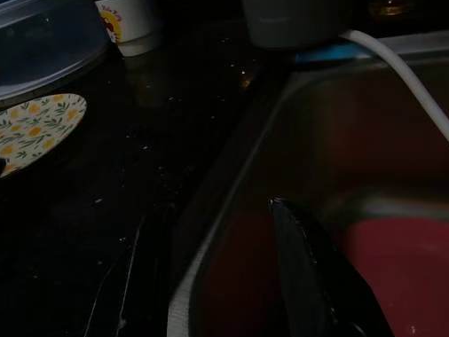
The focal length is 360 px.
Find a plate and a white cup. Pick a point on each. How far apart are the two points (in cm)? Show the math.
Plate: at (17, 135), depth ≈ 39.7 cm
White cup: at (128, 10), depth ≈ 48.0 cm
Difference across the image ≈ 20.6 cm
Depth difference = 48.0 - 39.7 = 8.3 cm
Straight-line distance = √(difference across the image² + depth difference²) = √(20.6² + 8.3²) = 22.2 cm
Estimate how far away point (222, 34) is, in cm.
48.3
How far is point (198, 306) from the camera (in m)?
0.198
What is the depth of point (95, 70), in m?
0.518
